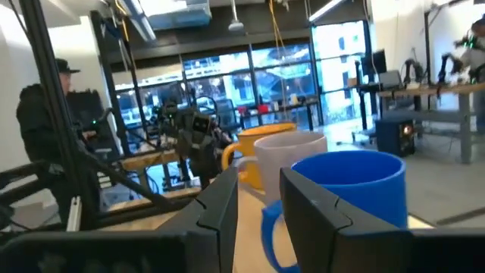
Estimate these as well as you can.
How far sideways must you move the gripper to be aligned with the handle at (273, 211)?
Right by 1 centimetre.
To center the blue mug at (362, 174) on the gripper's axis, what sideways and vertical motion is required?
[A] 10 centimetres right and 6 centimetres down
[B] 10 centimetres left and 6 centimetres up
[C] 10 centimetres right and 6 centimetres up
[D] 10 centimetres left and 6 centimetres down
[A]
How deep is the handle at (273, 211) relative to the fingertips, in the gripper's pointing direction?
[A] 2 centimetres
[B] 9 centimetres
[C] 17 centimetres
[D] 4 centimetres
[D]
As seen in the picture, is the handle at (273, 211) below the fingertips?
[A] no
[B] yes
[B]
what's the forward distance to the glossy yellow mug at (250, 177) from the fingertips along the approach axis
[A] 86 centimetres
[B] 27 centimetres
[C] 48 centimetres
[B]
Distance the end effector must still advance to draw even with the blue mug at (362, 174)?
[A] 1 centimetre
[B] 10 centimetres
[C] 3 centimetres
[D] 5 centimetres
[B]
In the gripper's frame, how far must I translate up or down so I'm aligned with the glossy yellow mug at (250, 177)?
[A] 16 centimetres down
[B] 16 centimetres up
[A]
